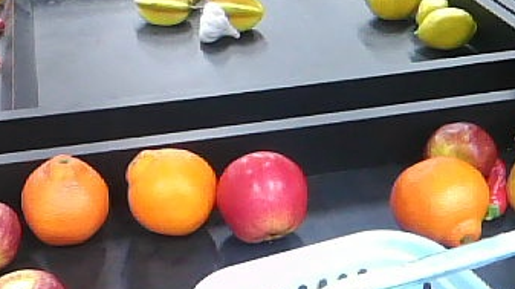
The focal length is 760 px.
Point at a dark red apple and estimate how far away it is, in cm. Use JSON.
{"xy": [465, 141], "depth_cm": 82.3}
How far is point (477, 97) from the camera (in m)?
0.90
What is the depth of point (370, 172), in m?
0.91
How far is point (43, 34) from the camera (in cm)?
130.2
